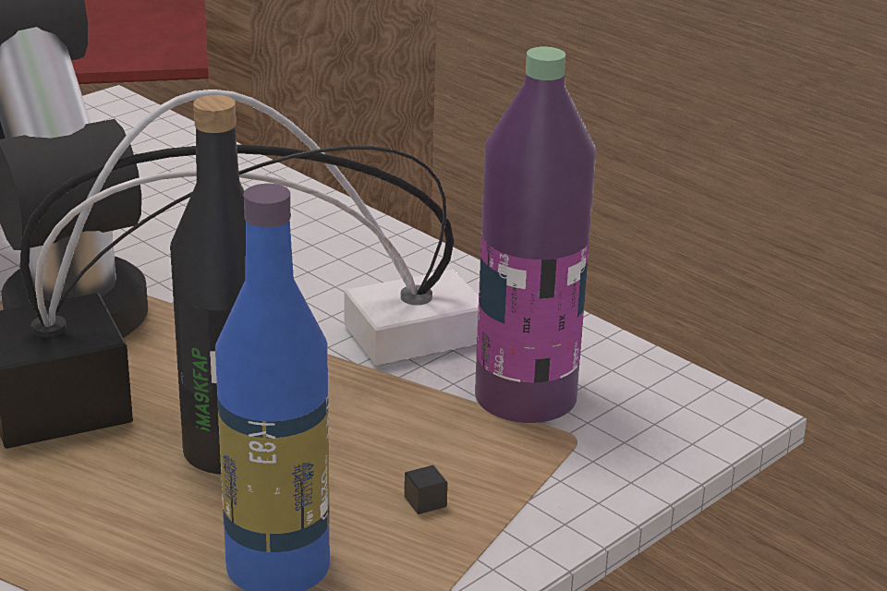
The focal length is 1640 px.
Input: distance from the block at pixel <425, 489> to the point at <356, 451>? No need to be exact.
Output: 0.1 m.
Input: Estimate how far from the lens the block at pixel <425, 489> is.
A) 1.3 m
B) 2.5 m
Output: A)
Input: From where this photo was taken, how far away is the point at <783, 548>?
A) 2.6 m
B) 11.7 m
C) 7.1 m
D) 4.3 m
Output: A)
